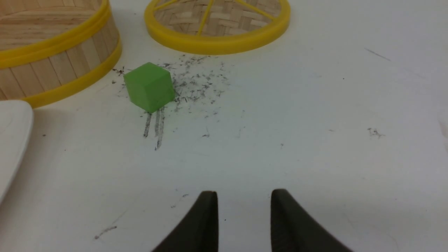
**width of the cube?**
Approximately 5.1 cm.

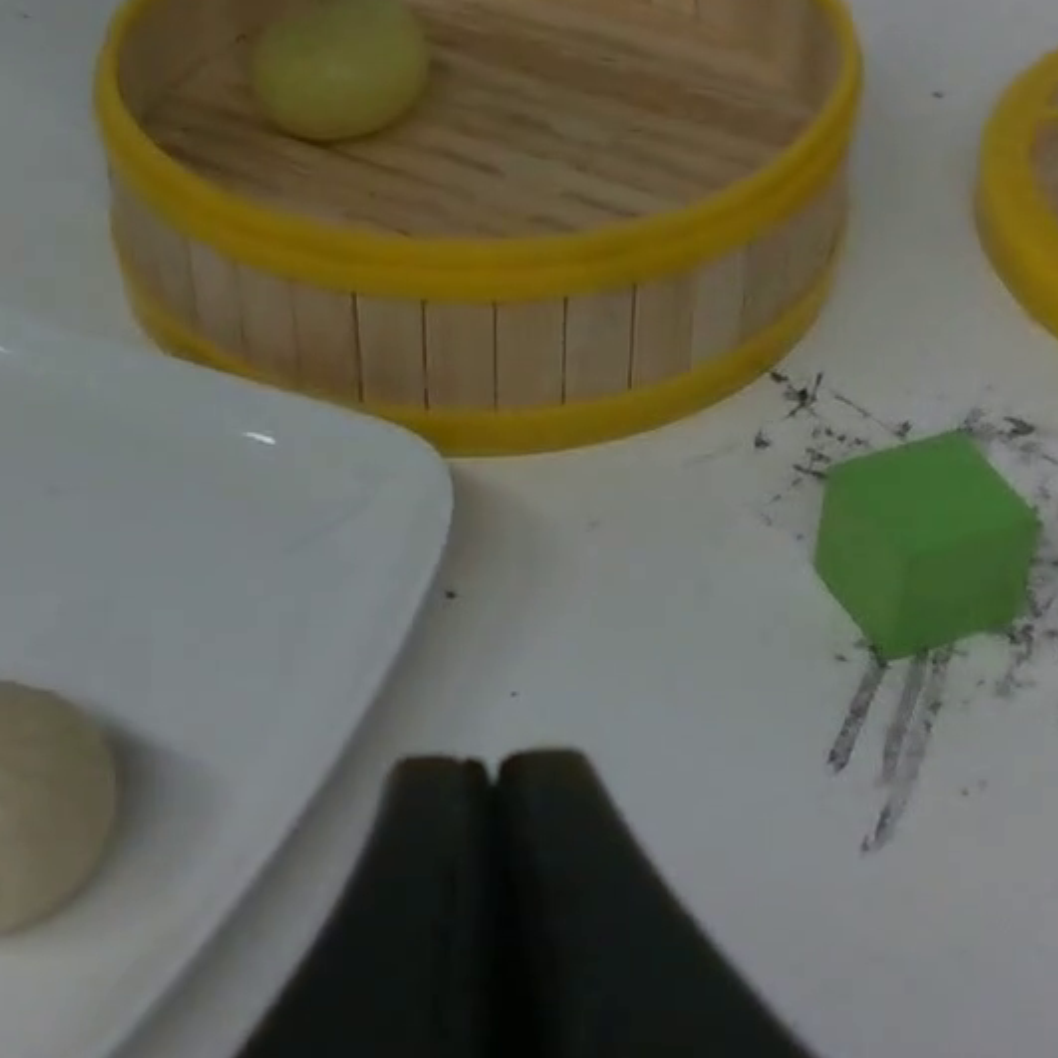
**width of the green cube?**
Approximately 5.1 cm.

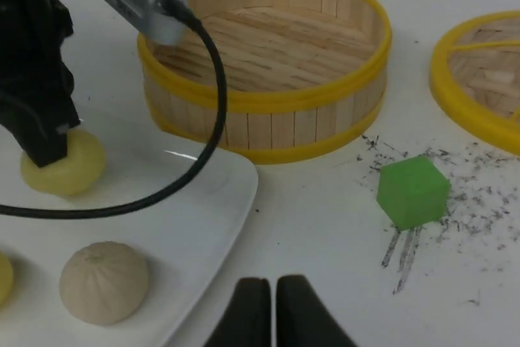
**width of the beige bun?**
Approximately 5.5 cm.

